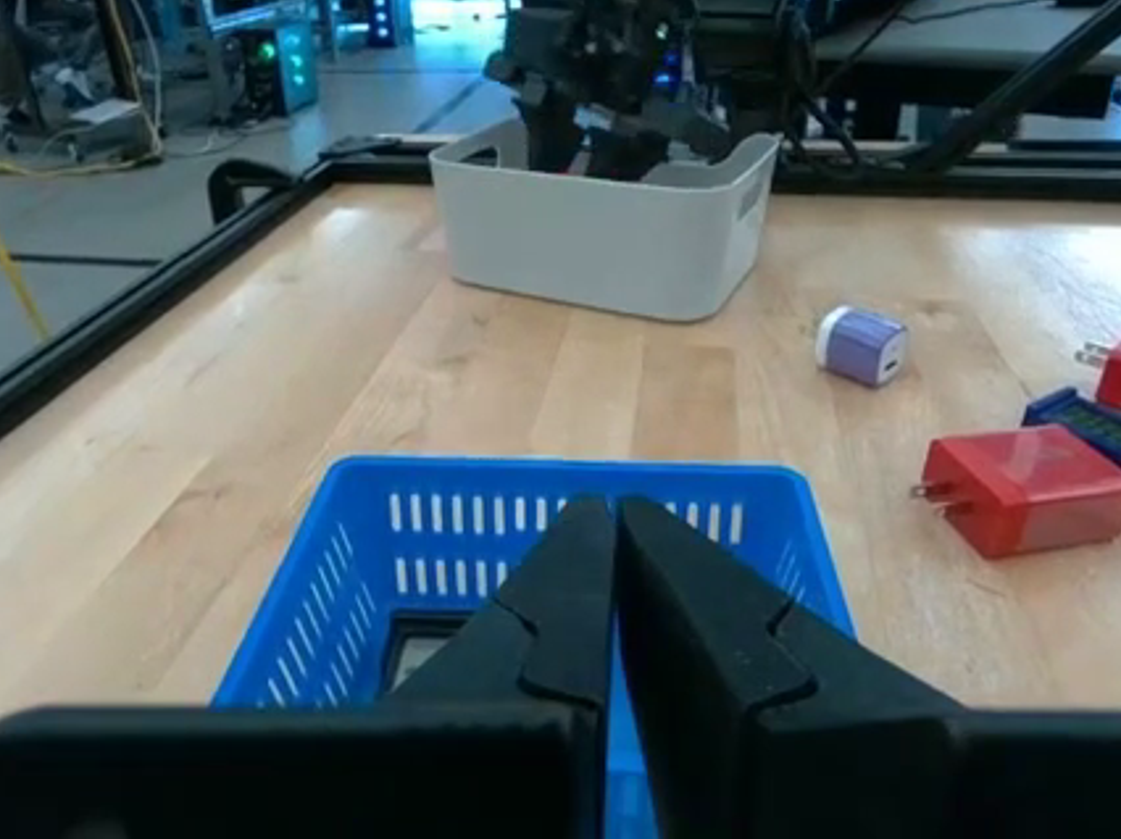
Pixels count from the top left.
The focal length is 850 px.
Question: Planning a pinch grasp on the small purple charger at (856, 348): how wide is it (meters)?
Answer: 0.043 m

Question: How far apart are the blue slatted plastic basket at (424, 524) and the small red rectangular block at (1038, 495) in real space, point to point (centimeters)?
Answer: 22.0 cm

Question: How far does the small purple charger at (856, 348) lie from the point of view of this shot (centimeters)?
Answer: 42.4 cm

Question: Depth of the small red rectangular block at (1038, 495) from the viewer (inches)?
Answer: 12.0 in

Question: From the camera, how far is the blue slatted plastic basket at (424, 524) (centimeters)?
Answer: 28.6 cm

